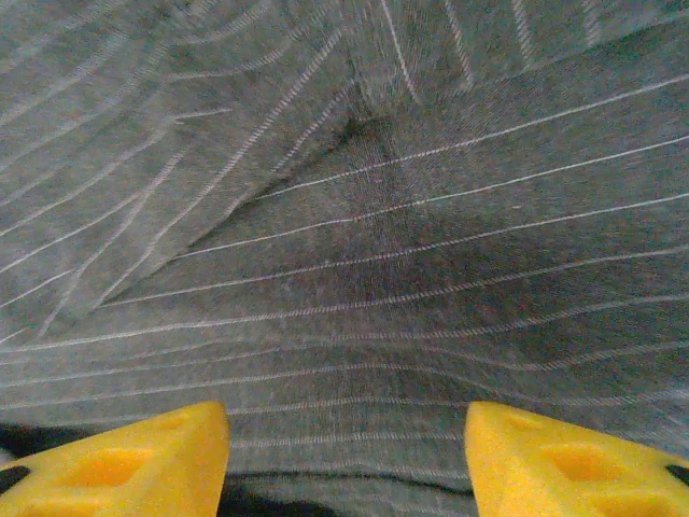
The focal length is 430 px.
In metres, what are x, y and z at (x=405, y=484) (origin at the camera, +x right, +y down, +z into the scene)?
(0.022, 0.081, 0.155)

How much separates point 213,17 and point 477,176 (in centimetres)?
8.3

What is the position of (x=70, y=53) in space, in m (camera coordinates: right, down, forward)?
(-0.086, -0.065, 0.131)

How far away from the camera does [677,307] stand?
10.7cm

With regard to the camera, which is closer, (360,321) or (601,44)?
(601,44)

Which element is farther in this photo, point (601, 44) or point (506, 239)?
point (506, 239)

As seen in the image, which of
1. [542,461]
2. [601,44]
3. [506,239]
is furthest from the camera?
[506,239]

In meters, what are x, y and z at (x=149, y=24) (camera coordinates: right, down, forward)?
(-0.056, -0.068, 0.120)

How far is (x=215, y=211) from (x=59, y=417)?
135 mm

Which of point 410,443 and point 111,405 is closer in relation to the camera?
point 410,443

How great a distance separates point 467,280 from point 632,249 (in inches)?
1.62

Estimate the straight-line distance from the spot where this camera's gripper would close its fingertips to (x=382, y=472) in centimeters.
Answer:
7.7

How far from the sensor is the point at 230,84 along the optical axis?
0.394 feet

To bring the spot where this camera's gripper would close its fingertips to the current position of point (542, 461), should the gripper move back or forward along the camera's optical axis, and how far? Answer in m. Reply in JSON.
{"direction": "back", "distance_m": 0.028}

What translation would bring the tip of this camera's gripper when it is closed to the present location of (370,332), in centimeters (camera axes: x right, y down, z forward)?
(0.8, -1.3, 4.1)

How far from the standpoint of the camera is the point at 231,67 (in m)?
0.118

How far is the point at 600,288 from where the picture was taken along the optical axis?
0.111m

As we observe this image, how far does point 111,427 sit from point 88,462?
141 millimetres

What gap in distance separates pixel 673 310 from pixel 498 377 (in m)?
0.048

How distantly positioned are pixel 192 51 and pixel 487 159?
0.088 m

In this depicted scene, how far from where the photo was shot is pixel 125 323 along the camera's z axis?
16.3 centimetres

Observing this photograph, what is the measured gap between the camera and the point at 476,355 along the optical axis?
0.127 m

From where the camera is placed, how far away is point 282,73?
115 millimetres

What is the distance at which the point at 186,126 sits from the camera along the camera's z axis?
128 mm

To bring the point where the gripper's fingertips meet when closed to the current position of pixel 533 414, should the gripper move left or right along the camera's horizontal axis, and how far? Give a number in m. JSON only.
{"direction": "right", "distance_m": 0.036}

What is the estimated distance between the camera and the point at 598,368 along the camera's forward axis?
0.119 m

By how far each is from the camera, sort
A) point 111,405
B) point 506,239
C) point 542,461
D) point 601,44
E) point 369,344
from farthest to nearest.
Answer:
1. point 111,405
2. point 369,344
3. point 506,239
4. point 601,44
5. point 542,461
